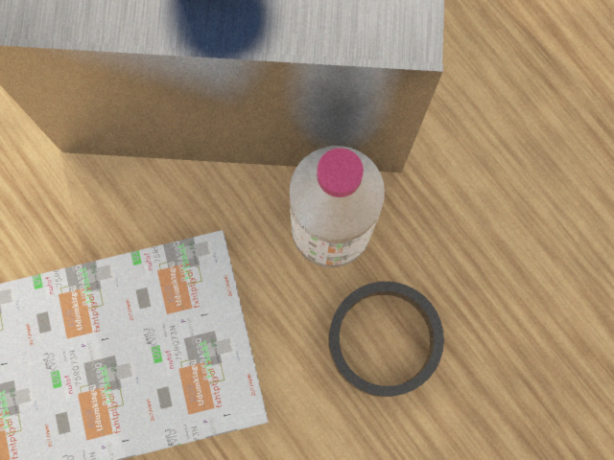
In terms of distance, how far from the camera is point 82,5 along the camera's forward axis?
552 millimetres

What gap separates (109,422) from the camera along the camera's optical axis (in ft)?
2.344

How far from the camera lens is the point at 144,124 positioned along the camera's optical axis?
68.2cm

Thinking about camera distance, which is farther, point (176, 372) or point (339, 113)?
point (176, 372)

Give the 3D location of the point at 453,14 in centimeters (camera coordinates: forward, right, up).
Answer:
(80.2, 13.1, 19.2)

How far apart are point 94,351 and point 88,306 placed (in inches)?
1.46

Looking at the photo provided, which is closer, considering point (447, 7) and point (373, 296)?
point (373, 296)

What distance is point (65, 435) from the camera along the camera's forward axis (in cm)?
71.2

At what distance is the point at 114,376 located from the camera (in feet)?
2.368

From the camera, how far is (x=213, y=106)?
0.633 m

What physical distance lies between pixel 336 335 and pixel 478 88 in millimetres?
254

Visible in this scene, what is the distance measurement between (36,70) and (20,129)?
20.8 cm

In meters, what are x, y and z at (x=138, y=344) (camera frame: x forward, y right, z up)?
(0.727, -0.136, -0.093)

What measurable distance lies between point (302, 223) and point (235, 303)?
0.437 feet

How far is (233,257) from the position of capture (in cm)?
75.7

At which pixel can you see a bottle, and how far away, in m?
[335, 205], 0.603 m

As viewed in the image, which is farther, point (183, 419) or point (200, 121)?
point (183, 419)

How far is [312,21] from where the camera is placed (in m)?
0.551
